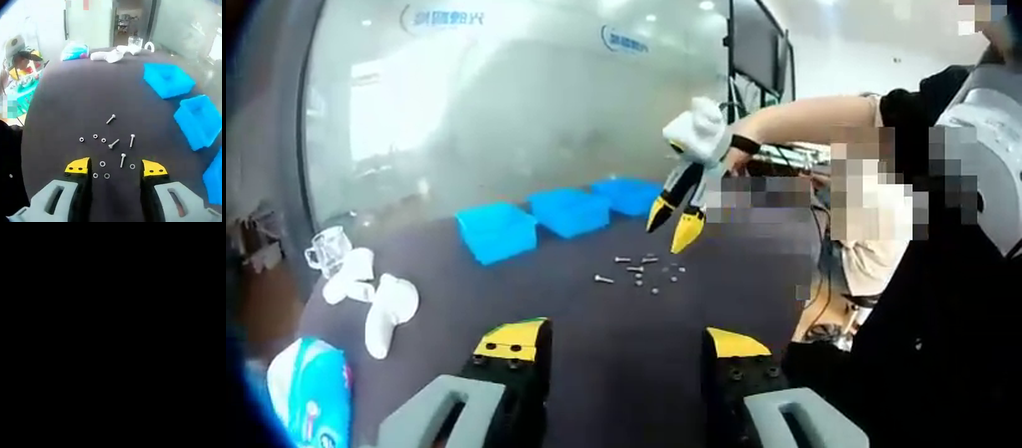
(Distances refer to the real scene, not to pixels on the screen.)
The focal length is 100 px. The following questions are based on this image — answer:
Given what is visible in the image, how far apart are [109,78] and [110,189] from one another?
11.21 inches

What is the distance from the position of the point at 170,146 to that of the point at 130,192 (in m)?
0.123

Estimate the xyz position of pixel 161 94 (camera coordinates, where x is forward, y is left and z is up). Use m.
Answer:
(0.244, -0.141, 0.048)

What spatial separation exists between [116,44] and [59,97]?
157.8 centimetres

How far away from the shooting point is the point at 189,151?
0.505 feet

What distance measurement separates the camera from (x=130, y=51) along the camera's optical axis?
439mm

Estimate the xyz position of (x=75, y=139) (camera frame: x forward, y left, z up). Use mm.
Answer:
(176, 69, -55)

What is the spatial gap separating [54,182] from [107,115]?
17.0cm

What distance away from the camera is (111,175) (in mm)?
138

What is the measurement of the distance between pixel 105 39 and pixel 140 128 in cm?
160.3

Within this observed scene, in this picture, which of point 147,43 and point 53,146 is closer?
point 53,146

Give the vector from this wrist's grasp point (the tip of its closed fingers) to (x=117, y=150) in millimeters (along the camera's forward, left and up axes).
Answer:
(41, 10, -12)

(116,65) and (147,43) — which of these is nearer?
(116,65)

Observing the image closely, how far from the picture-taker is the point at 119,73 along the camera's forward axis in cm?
31.7

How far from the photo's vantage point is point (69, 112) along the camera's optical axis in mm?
214

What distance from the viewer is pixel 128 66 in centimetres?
35.1

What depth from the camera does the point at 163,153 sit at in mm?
158

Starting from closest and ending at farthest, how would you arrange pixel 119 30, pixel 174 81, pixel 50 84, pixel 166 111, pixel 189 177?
pixel 189 177, pixel 166 111, pixel 50 84, pixel 174 81, pixel 119 30

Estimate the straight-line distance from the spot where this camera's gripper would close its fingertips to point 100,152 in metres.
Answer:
0.058

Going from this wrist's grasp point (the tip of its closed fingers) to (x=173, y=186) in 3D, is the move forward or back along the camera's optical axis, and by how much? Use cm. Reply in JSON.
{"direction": "back", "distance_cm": 8.0}

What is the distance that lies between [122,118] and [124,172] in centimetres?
10.9

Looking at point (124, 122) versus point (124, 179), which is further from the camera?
point (124, 122)

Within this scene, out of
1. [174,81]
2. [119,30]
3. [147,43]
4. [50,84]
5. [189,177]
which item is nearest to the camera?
[189,177]

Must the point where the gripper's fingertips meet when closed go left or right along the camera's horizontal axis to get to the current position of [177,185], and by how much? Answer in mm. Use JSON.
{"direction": "right", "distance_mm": 27}

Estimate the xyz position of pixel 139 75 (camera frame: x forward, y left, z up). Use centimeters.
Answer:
(31.3, -9.5, 12.1)

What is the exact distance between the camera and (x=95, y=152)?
163mm

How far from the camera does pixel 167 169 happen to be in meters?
0.137
